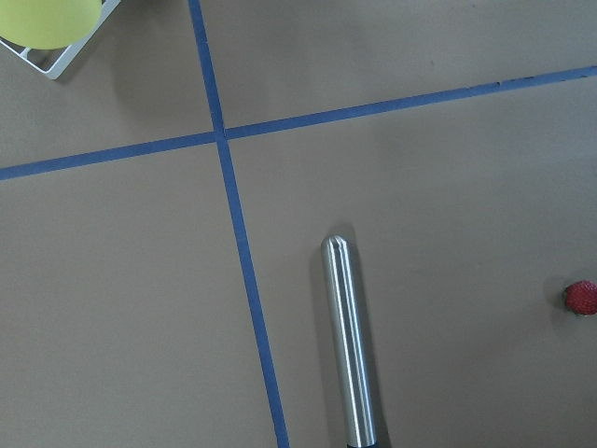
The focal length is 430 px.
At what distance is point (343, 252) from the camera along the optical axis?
37.4 centimetres

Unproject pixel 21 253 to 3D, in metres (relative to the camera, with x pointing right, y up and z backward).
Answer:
(-0.228, -0.022, -0.356)

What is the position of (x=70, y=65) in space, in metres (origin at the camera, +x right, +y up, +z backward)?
(-0.195, 0.137, -0.370)

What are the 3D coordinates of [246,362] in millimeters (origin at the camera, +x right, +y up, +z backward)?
(-44, -116, -369)

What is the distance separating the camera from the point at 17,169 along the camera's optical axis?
0.36 m

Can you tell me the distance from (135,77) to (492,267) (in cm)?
36.0

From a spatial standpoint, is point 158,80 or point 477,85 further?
point 477,85

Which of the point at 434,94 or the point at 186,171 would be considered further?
the point at 434,94

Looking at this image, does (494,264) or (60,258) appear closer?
(60,258)

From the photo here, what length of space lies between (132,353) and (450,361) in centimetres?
27.5

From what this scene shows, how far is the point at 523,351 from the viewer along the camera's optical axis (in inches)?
15.54

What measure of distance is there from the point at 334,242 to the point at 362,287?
0.160ft

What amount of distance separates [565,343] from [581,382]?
0.126ft

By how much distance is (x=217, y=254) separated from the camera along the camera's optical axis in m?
0.37

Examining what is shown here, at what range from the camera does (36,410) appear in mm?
350

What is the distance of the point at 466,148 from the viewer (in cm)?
40.2

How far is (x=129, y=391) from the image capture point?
0.36 m

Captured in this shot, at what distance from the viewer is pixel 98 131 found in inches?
14.52

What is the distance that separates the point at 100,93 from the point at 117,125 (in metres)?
0.03

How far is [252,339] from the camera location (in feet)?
1.22

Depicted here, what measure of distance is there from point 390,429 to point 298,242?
18.2cm
